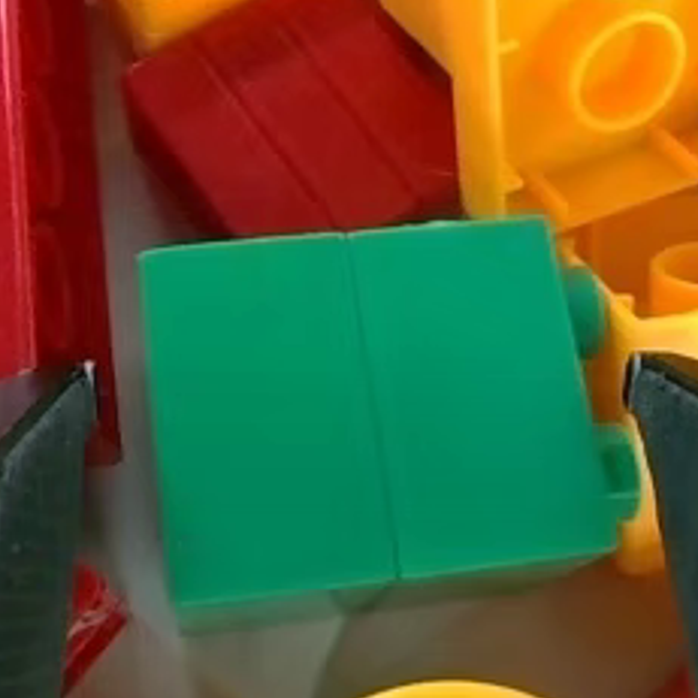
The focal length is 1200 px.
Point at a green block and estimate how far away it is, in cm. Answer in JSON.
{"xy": [261, 406], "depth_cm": 10.4}
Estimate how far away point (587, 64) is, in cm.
11.1
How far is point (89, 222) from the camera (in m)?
0.12
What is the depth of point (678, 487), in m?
0.10
